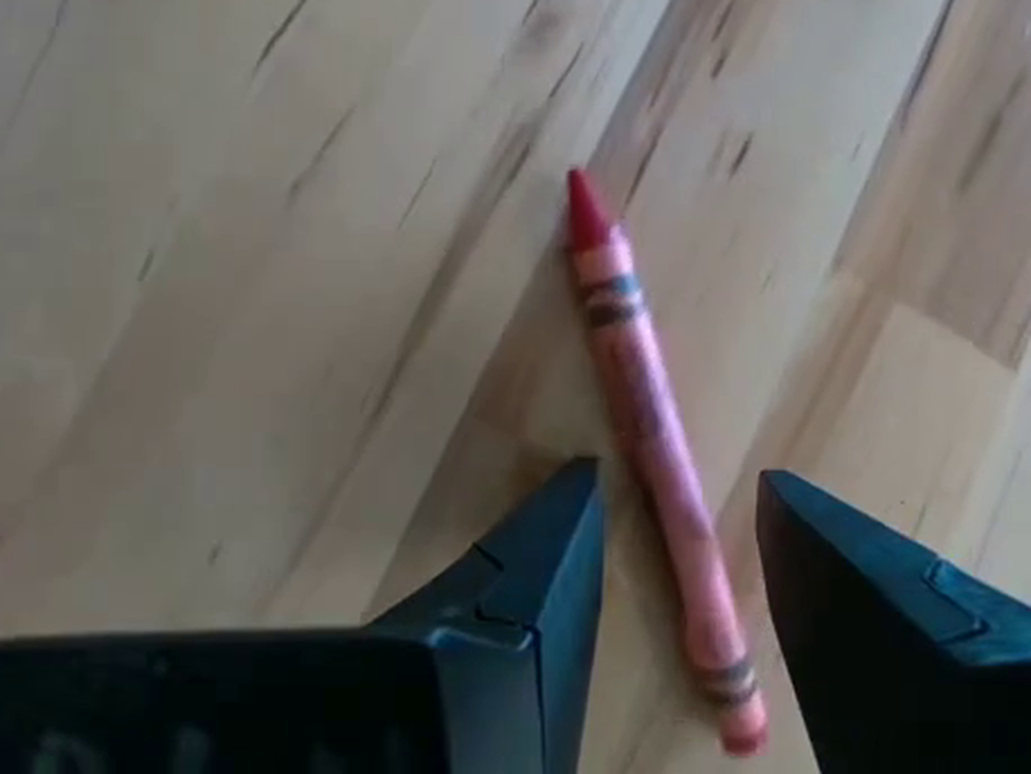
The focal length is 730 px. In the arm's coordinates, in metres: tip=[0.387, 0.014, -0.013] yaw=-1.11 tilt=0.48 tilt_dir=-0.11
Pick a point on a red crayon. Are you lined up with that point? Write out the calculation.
Red crayon: pixel (620, 322)
Going straight down, the gripper lands at: (696, 495)
Offset right in the picture ≈ -0.013 m
Offset up in the picture ≈ 0.025 m
Picture right, in the arm's axes = (cos(yaw), sin(yaw)) = (cos(-1.11), sin(-1.11)) = (0.445, -0.896)
Picture up, in the arm's axes = (-sin(yaw), cos(yaw)) = (0.896, 0.445)
Move = offset right × picture right + offset up × picture up = -0.013 × (0.445, -0.896) + 0.025 × (0.896, 0.445) = (0.017, 0.023) m
Goal = tip + move = (0.387, 0.014) + (0.017, 0.023) = (0.404, 0.037) m
Distance to move = √(0.017² + 0.023²) = 0.029 m
Lined up (within 0.02 m)? 0.029 ≥ 0.02, so no
